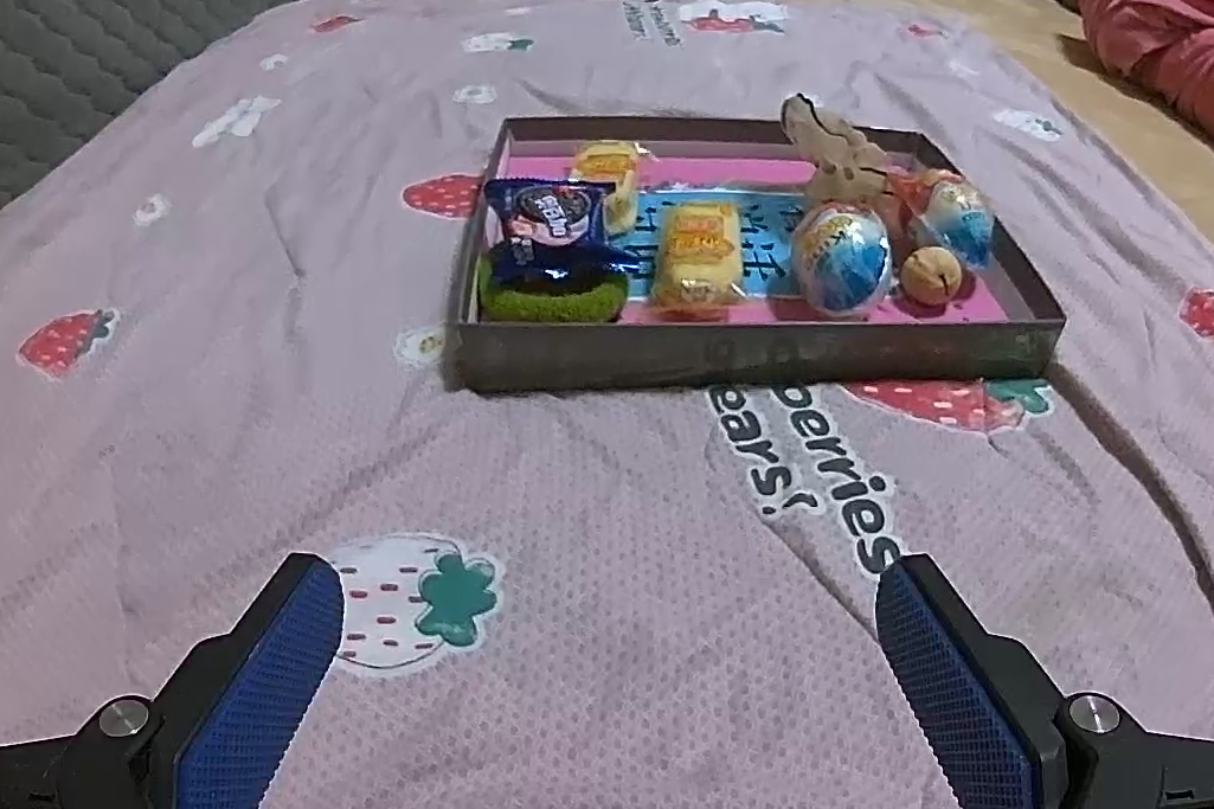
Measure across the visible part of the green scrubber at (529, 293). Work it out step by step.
Real span ≈ 7.2 cm
Opposite edges: (477, 286), (622, 306)
Span in pixels = √((622 - 477)² + (306 - 286)²) = 146 px
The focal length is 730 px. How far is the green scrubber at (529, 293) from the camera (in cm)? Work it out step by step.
Distance from the camera = focal length · real span / span in pixels = 730 · 7.2 / 146 = 36.0 cm
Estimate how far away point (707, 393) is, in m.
0.332
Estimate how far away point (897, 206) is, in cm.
40.4
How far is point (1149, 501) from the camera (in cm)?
25.7
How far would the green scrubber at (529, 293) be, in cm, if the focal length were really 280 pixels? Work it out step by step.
Distance from the camera = focal length · real span / span in pixels = 280 · 7.2 / 146 = 13.8 cm
